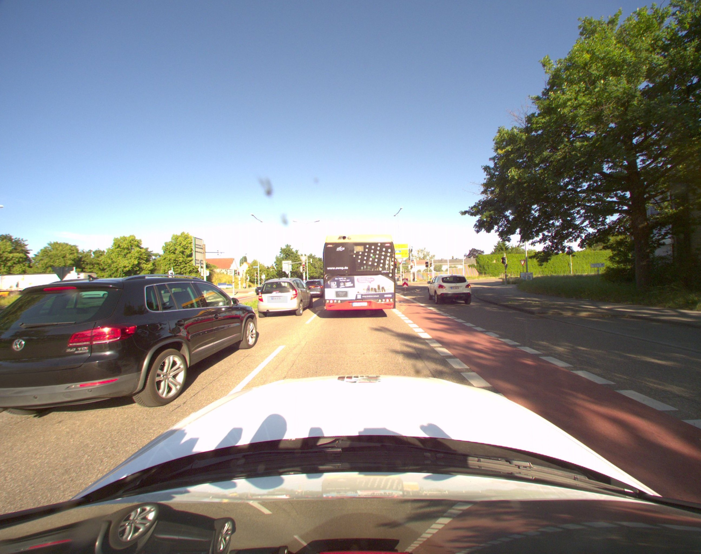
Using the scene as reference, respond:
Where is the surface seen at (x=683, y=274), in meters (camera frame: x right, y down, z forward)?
(13.49, -0.03, 10.80)

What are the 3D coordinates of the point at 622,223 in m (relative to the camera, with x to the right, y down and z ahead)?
(15.58, -3.02, 15.31)

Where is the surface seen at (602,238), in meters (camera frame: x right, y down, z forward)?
(15.29, -2.22, 16.20)

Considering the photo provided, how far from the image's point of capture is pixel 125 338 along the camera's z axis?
290 centimetres

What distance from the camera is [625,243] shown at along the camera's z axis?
51.9ft

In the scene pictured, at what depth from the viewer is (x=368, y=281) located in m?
9.20

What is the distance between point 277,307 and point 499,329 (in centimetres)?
777

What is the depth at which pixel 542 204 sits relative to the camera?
1395 centimetres

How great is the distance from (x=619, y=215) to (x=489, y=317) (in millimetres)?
12760

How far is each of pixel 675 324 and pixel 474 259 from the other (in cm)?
6248

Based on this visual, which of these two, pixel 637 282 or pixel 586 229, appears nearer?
pixel 637 282

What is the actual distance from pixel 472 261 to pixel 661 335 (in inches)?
2857

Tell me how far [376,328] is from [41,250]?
94482 millimetres

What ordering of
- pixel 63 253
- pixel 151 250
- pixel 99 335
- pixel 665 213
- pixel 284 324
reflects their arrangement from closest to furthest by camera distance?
pixel 99 335 → pixel 284 324 → pixel 665 213 → pixel 63 253 → pixel 151 250

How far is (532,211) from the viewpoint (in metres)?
14.6

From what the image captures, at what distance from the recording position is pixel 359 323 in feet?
27.7

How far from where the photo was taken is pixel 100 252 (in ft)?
195

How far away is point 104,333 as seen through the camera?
2799 millimetres

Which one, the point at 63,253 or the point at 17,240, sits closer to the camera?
the point at 63,253

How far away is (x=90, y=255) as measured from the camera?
2310 inches

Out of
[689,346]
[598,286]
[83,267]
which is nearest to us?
[689,346]

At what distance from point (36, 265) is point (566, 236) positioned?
86.2 metres

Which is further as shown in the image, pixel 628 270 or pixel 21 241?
pixel 21 241
